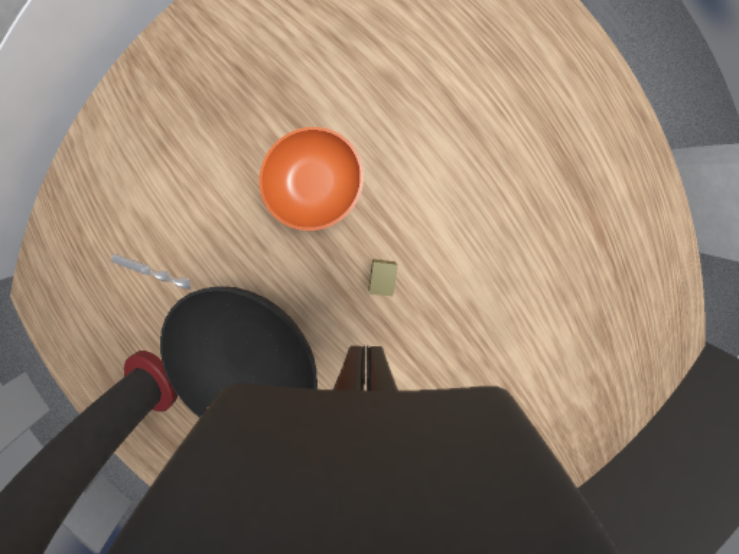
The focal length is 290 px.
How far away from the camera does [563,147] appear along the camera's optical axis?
0.879 feet

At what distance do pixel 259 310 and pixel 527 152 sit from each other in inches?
13.27

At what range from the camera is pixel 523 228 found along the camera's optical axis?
0.942ft

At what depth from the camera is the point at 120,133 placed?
245 mm

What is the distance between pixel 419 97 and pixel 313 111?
10.8cm

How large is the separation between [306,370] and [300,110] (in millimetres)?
265

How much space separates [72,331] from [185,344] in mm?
286

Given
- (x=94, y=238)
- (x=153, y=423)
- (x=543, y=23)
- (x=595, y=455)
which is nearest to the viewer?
(x=543, y=23)

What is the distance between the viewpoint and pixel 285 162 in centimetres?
25.8

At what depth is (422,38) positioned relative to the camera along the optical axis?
240 millimetres

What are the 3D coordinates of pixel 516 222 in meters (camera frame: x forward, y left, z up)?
(0.286, -0.159, 0.059)

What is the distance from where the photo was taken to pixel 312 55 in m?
0.242

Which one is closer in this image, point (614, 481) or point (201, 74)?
point (201, 74)

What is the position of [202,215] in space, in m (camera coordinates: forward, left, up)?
(0.274, 0.179, 0.066)

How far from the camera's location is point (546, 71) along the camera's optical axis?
247 millimetres

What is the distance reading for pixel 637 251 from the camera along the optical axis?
297 mm

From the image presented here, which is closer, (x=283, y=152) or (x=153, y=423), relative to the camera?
(x=283, y=152)
